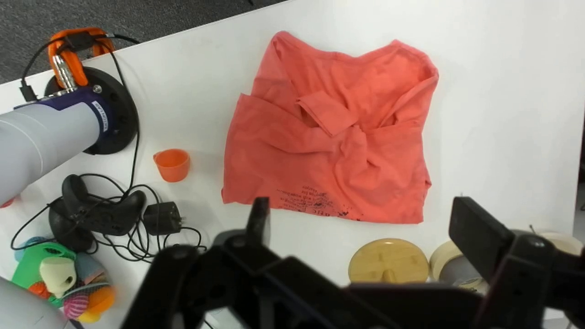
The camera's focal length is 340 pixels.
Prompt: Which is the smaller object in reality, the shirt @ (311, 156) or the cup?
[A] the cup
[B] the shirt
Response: A

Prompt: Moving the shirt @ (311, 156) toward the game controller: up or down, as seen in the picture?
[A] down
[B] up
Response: A

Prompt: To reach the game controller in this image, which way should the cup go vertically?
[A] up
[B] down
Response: B

